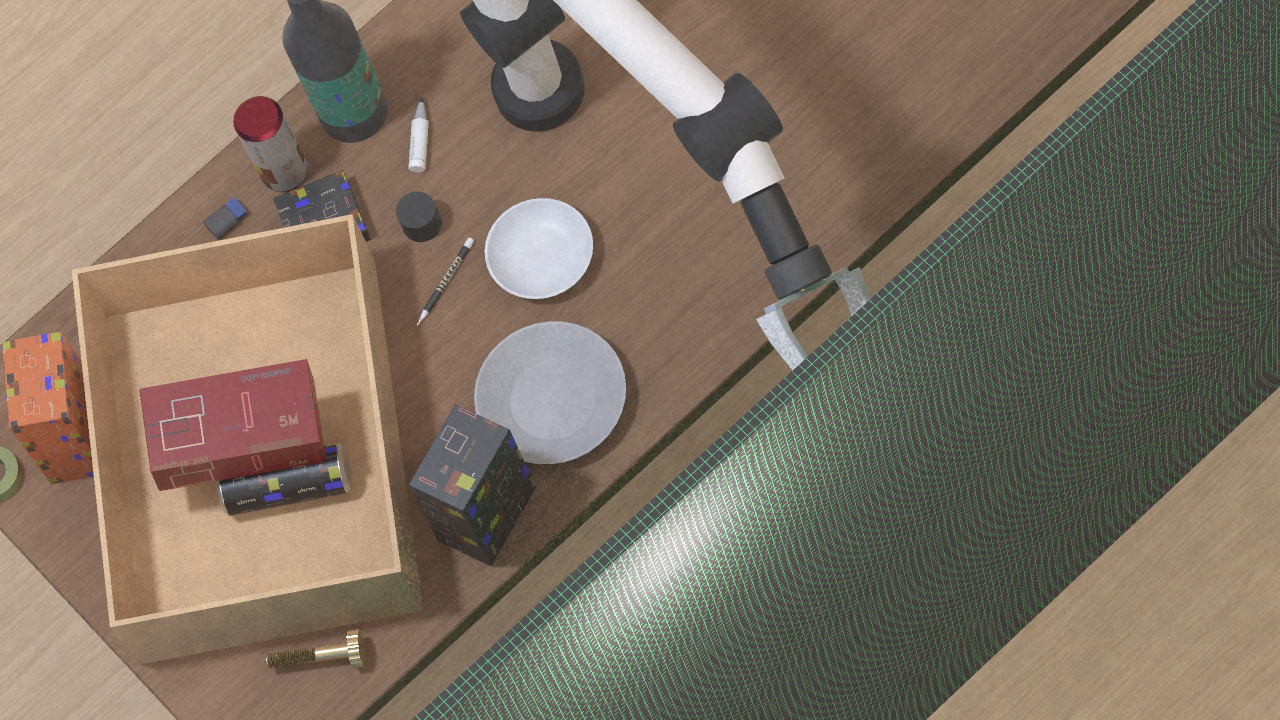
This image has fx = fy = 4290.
* **camera-to-box at column 472, row 485 distance:** 14.0 feet
* **3D dist the plug at column 225, row 218 to the spot at pixel column 234, row 521:** 1.1 feet
* **the plug at column 225, row 218 depth from viewpoint:** 15.0 feet
